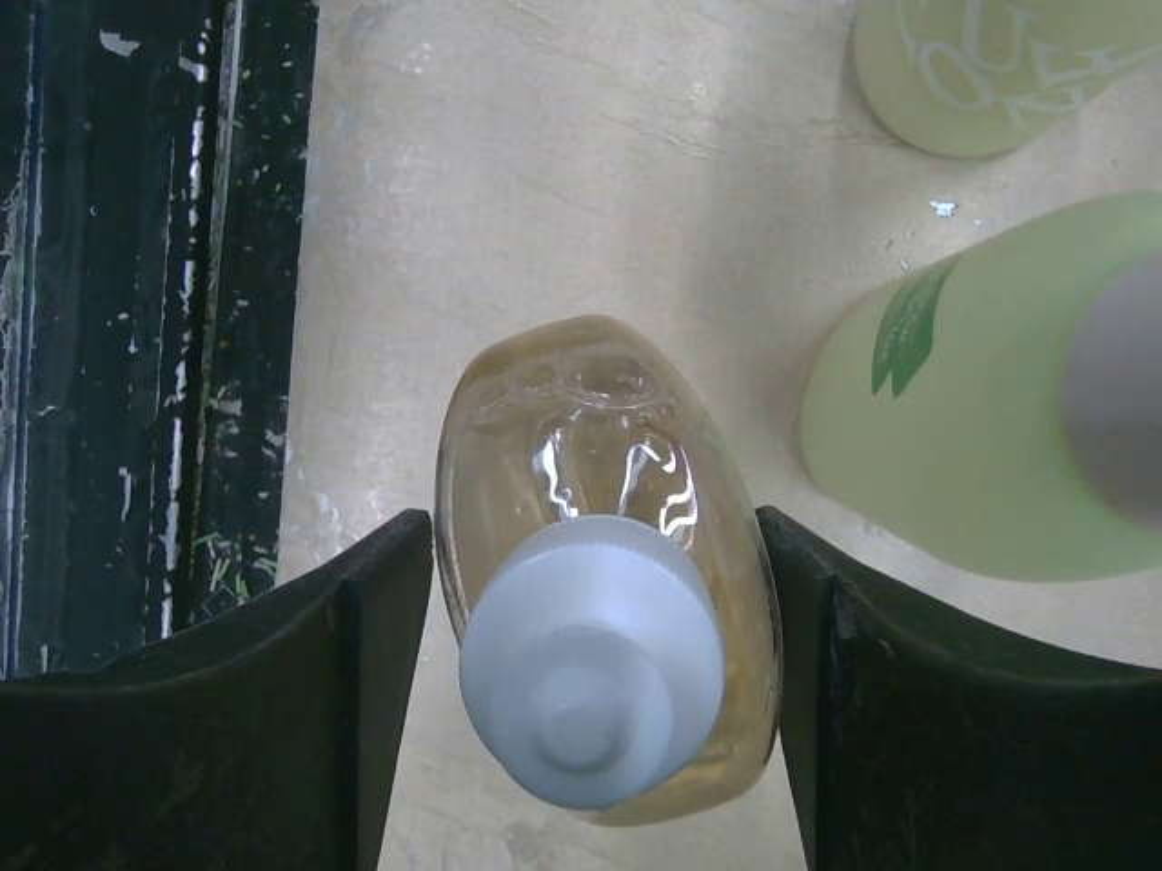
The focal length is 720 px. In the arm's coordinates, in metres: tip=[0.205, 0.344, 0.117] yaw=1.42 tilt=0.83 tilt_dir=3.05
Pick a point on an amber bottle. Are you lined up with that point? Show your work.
Amber bottle: pixel (581, 427)
Spot straight below the gripper: (587, 520)
Error right in the image ~ 0.001 m
Error up in the image ~ 0.021 m
Image right, in the arm's axes = (cos(yaw), sin(yaw)) = (cos(1.42), sin(1.42)) = (0.150, 0.989)
Image up, in the arm's axes = (-sin(yaw), cos(yaw)) = (-0.989, 0.150)
Move = error right * image right + error up * image up = 0.001 * (0.150, 0.989) + 0.021 * (-0.989, 0.150) = (-0.021, 0.004) m
New position = tip + move = (0.205, 0.344) + (-0.021, 0.004) = (0.184, 0.348) m
Length of the move = sqrt((-0.021)**2 + 0.004**2) = 0.021 m
Lined up (within 0.02 m)? 0.021 >= 0.02, so no
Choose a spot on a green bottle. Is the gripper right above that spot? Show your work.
Green bottle: pixel (945, 418)
Spot straight below the gripper: (587, 520)
Error right in the image ~ 0.069 m
Error up in the image ~ 0.022 m
Image right, in the arm's axes = (cos(yaw), sin(yaw)) = (cos(1.42), sin(1.42)) = (0.150, 0.989)
Image up, in the arm's axes = (-sin(yaw), cos(yaw)) = (-0.989, 0.150)
Move = error right * image right + error up * image up = 0.069 * (0.150, 0.989) + 0.022 * (-0.989, 0.150) = (-0.011, 0.072) m
New position = tip + move = (0.205, 0.344) + (-0.011, 0.072) = (0.194, 0.416) m
Length of the move = sqrt((-0.011)**2 + 0.072**2) = 0.073 m
Lined up (within 0.02 m)? 0.073 >= 0.02, so no
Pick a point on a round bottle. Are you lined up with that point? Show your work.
Round bottle: pixel (990, 62)
Spot straight below the gripper: (587, 520)
Error right in the image ~ 0.099 m
Error up in the image ~ 0.111 m
Image right, in the arm's axes = (cos(yaw), sin(yaw)) = (cos(1.42), sin(1.42)) = (0.150, 0.989)
Image up, in the arm's axes = (-sin(yaw), cos(yaw)) = (-0.989, 0.150)
Move = error right * image right + error up * image up = 0.099 * (0.150, 0.989) + 0.111 * (-0.989, 0.150) = (-0.095, 0.115) m
New position = tip + move = (0.205, 0.344) + (-0.095, 0.115) = (0.110, 0.459) m
Length of the move = sqrt((-0.095)**2 + 0.115**2) = 0.149 m
Lined up (within 0.02 m)? 0.149 >= 0.02, so no
